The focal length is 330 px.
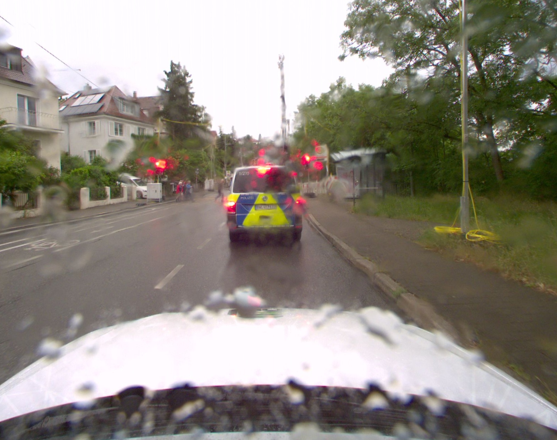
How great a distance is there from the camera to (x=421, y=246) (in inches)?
277

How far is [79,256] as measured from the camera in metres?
6.81

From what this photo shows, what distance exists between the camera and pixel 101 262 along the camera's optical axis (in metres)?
6.41

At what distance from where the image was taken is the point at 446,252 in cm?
629

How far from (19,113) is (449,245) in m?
24.9

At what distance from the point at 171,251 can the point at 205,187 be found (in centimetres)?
4076

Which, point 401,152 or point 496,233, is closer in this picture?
point 496,233

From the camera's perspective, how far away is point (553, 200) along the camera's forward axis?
44.0 feet

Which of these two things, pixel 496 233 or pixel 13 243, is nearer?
pixel 496 233

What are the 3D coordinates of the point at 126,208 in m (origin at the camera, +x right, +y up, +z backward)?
(-8.86, 0.67, -18.71)

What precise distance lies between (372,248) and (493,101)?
8.21 meters

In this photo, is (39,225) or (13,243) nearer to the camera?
(13,243)

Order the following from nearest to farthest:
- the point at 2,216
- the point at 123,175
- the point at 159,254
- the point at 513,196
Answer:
the point at 159,254
the point at 2,216
the point at 513,196
the point at 123,175

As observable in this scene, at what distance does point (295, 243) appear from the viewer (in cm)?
827

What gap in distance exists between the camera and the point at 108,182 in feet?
68.4

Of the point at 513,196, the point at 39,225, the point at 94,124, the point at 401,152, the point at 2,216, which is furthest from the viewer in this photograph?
the point at 94,124

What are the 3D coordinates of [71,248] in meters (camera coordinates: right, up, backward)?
(-4.84, -0.64, -7.52)

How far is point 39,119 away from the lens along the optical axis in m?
21.9

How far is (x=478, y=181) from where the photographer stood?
1569 cm

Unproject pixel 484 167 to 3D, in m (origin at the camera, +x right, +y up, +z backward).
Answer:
(10.22, 2.66, -17.51)

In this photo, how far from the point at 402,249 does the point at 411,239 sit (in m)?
1.28

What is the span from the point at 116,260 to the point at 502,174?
580 inches

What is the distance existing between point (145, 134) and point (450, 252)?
40283 mm
